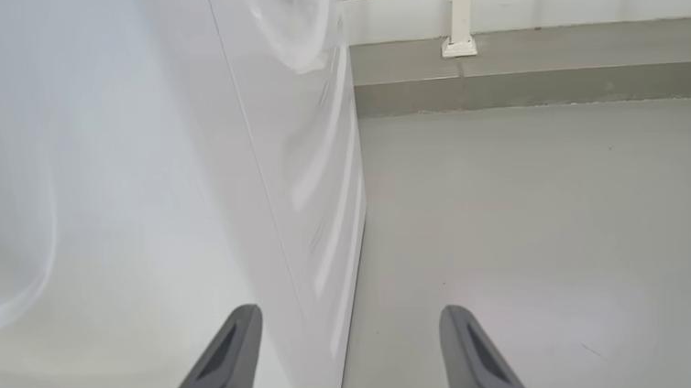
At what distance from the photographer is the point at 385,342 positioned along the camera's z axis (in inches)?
21.75

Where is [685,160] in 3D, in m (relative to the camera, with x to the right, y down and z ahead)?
(0.580, -0.057, 0.790)

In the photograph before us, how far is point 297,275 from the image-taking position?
33.9cm

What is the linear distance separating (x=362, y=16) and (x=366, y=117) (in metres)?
0.287

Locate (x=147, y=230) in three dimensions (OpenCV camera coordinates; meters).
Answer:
(-0.105, 0.019, 0.236)

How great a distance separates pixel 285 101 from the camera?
0.331 m

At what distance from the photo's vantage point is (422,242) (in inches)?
27.75

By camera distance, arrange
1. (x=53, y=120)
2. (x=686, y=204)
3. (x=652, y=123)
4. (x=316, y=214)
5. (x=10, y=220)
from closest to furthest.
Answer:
(x=53, y=120), (x=10, y=220), (x=316, y=214), (x=686, y=204), (x=652, y=123)

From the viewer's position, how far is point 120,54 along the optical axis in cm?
18.4

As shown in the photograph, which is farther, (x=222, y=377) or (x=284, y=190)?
(x=284, y=190)

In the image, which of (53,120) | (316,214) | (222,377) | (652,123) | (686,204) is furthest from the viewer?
(652,123)

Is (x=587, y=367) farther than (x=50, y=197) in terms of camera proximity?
Yes

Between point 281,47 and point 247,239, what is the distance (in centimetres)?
14.7

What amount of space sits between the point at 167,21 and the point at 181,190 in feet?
0.239

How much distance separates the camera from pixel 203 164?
21.2 centimetres

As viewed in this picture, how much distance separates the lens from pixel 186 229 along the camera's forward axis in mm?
233

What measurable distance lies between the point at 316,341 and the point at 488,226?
42.5 cm

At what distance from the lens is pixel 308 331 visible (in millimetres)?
356

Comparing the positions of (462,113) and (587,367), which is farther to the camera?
(462,113)

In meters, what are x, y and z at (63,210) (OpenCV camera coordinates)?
(-0.149, 0.009, 0.236)

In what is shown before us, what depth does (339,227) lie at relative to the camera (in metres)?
0.517

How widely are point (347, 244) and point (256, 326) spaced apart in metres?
0.469

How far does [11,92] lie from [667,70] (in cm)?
110.7
